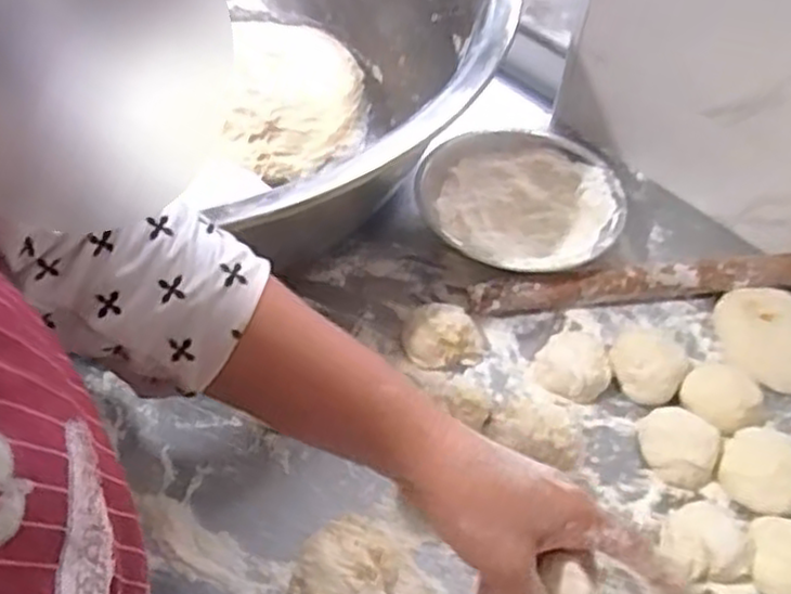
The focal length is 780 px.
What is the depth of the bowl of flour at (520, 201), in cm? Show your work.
Opposite edges: (416, 201), (626, 201)
Actual span ≈ 18.6 cm
Span in the image = 626 − 416 = 210 px
Distance from the camera = focal length × actual span ÷ span in the image = 780 × 18.6 ÷ 210 = 69.1 cm
